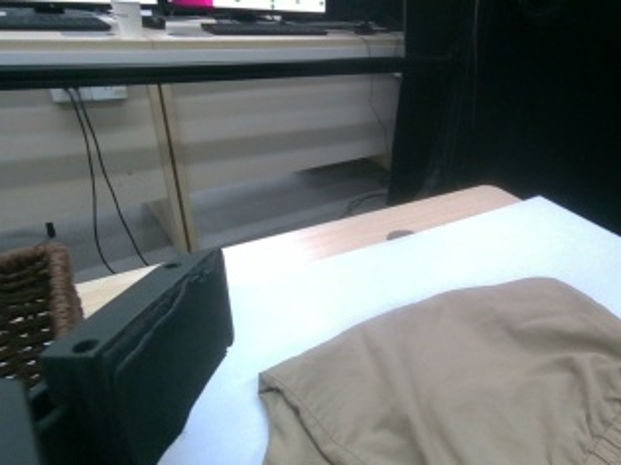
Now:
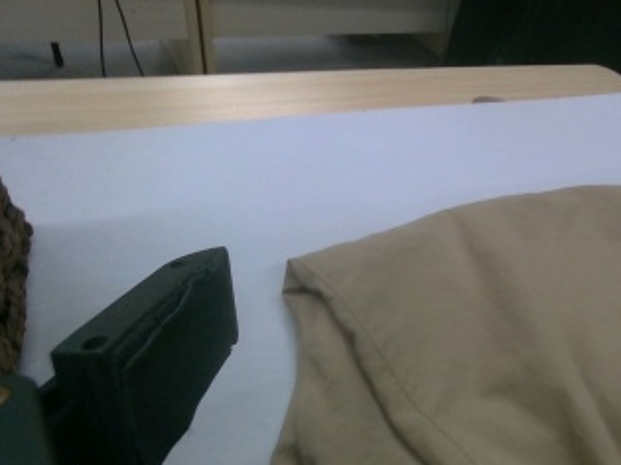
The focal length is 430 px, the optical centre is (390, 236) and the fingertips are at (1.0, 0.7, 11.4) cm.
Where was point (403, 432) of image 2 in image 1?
[327, 455]
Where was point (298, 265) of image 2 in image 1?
[265, 375]
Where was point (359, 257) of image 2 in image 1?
[300, 364]
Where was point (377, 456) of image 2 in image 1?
out of view
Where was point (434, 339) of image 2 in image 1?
[345, 404]
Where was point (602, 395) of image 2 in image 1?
[434, 416]
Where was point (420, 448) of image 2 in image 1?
[336, 461]
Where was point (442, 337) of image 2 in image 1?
[350, 402]
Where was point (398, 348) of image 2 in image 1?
[324, 412]
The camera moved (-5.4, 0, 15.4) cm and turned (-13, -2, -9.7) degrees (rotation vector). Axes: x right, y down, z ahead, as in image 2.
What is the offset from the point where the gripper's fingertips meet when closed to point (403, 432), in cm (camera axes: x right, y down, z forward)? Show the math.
Match in image 1: (327, 455)
Lens distortion: small
Corrected for the turn = (327, 455) rotated by (13, 2, 9.7) degrees = (322, 332)
Parallax in y = 332 - 432 = -100 px
Pixels from centre = 332 - 236 = 96 px
Depth = (focal length * move down - pixels from centre * move ahead) / parallax = (430 * 0 - 96 * 15.4) / (-100) = (0 - 1478.4) / (-100) = -1478.4 / (-100) = 14.8 cm
Right of the camera = (x - centre x) * depth / focal length = (403 - 390) * 14.8 / 430 = 0.4 cm
Down from the camera = (y - centre y) * depth / focal length = (432 - 236) * 14.8 / 430 = 6.7 cm
Offset = (right, down, depth) - fingertips = (0.4, 6.7, 14.8) - (1.0, 0.7, 11.4) = (-0.6, 6.0, 3.4) cm
If I closed now, would that point be between the fingertips? no
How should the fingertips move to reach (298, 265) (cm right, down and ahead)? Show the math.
Match in image 1: (265, 375)
Lens distortion: small, but the point shifts too little to triangulate reliably
Depth: about 19.1 cm
Right of the camera = (x - centre x) * depth / focal length = (298 - 390) * 19.1 / 430 = -4.1 cm
Down from the camera = (y - centre y) * depth / focal length = (265 - 236) * 19.1 / 430 = 1.3 cm
Offset = (right, down, depth) - fingertips = (-4.1, 1.3, 19.1) - (1.0, 0.7, 11.4) = (-5.1, 0.6, 7.7) cm
If I closed now, would that point be between the fingertips? no
